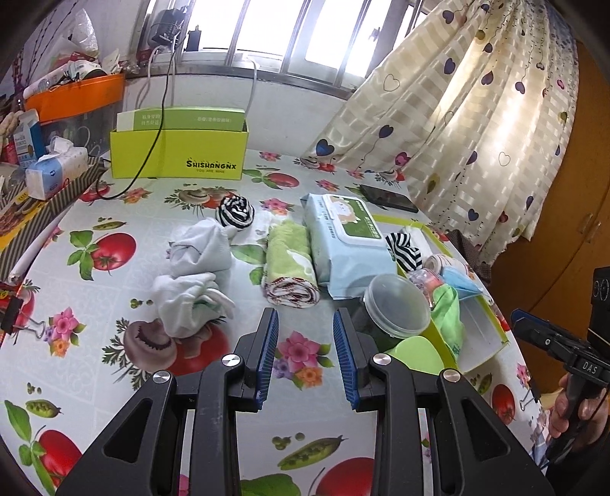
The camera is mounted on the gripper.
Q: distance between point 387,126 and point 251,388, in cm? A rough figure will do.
61

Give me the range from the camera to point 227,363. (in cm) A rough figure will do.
8

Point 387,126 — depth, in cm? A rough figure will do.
50

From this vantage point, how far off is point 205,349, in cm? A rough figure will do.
18

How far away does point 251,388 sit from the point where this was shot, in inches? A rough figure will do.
3

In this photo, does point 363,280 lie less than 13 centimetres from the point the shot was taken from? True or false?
False.

